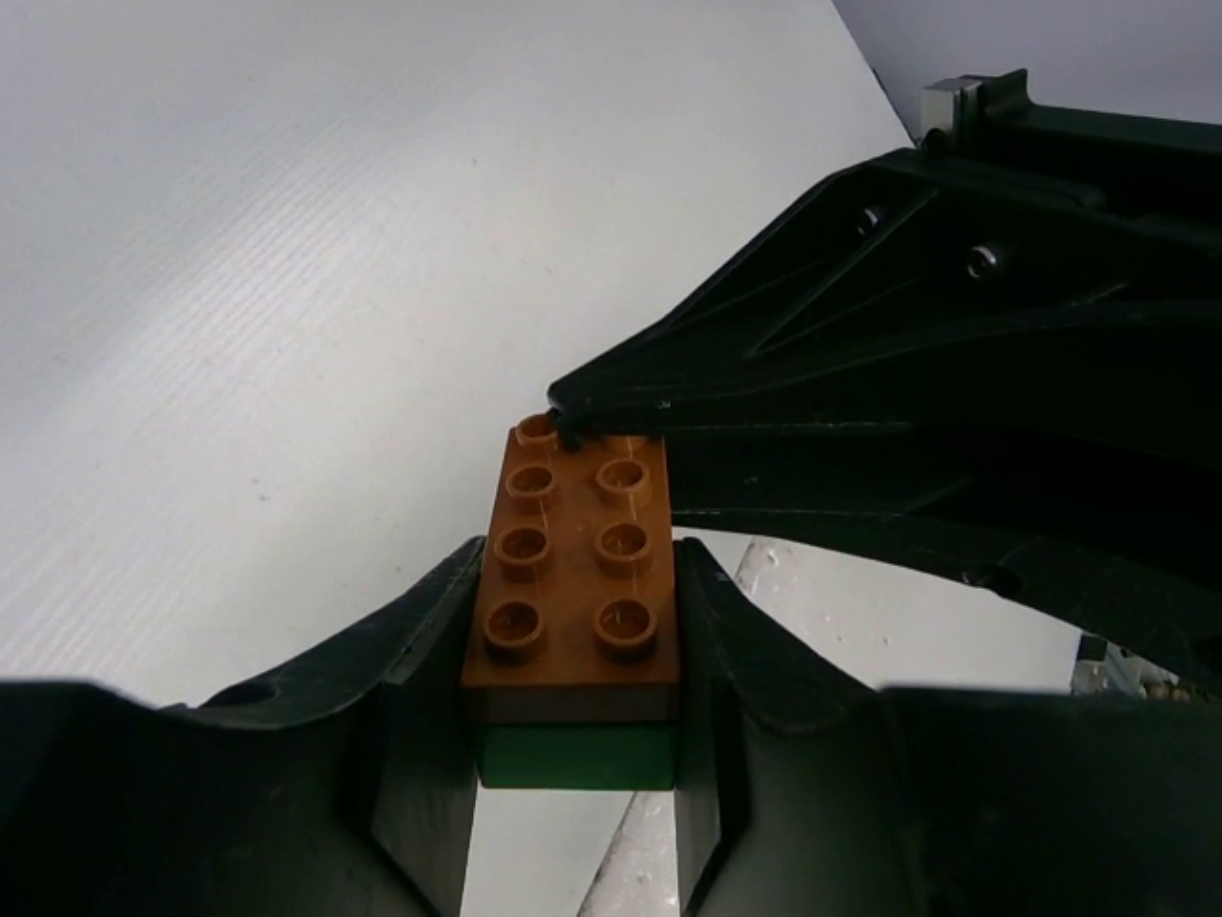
How wide is the orange-brown brick, so I know how far to open the claw? Use centimeters. Digits only.
Answer:
3.0
